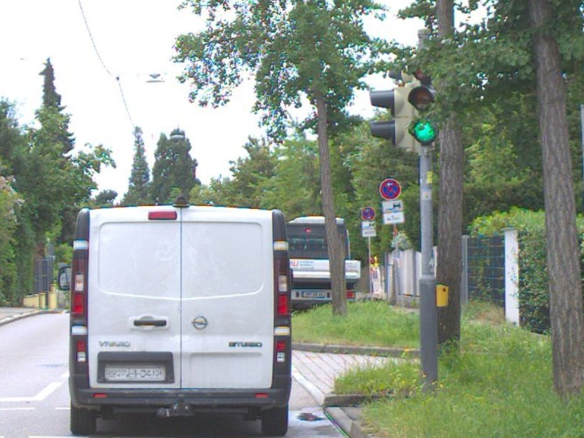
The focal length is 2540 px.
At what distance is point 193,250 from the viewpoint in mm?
20274

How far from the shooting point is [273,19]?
42.4 meters

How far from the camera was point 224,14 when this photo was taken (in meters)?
45.0

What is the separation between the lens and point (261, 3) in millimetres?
44370

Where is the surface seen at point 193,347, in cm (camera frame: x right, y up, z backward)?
(-79, -101, -2019)

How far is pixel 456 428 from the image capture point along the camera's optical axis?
1681 centimetres

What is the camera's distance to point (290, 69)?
42.4 meters

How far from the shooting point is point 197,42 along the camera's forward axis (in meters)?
43.4

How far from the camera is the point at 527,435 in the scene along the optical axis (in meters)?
15.7

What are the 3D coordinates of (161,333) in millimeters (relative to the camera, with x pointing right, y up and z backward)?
(-1039, -907, -20195)

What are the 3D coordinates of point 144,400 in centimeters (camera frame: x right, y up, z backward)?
(-117, -143, -2007)

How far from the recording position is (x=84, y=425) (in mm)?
22884
